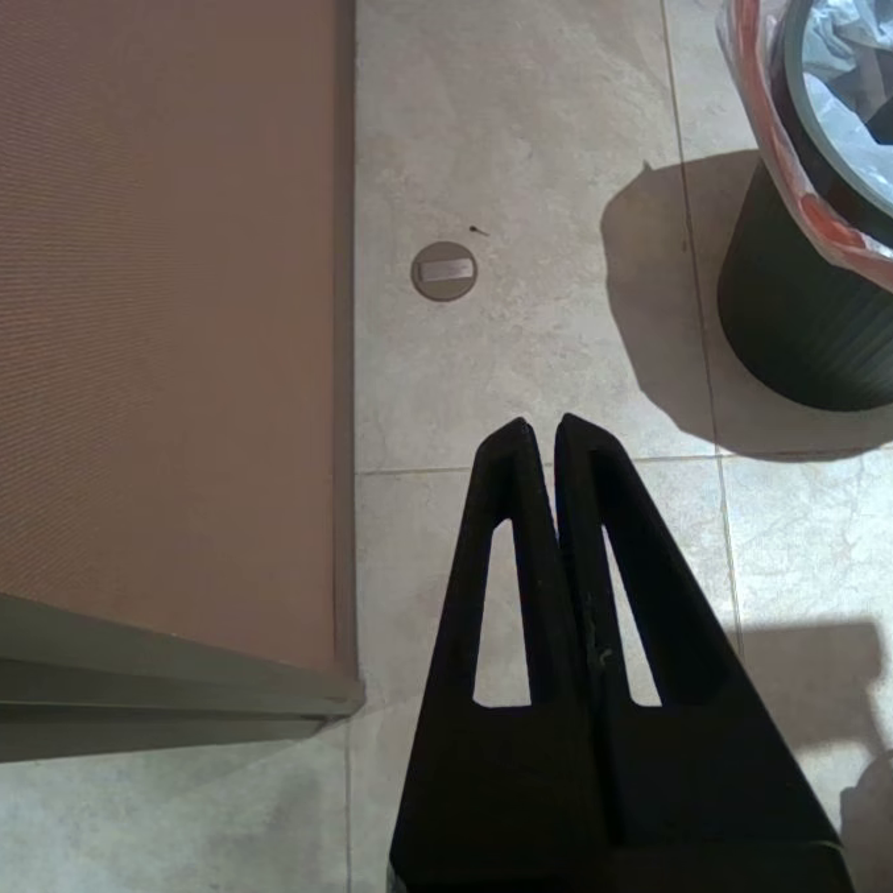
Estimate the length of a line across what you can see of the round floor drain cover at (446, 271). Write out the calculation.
Physical span ≈ 5.8 cm
Endpoints: (412, 271), (476, 271)
Span in pixels = 476 - 412 = 64 px
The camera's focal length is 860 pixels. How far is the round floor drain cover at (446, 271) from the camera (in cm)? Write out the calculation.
Depth = focal length * physical span / span in pixels = 860 * 5.8 / 64 = 77.9 cm
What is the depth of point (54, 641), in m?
0.23
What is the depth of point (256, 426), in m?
0.47
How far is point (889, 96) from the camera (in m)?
0.55
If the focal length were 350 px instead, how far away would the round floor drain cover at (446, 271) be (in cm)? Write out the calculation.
Depth = focal length * physical span / span in pixels = 350 * 5.8 / 64 = 31.7 cm
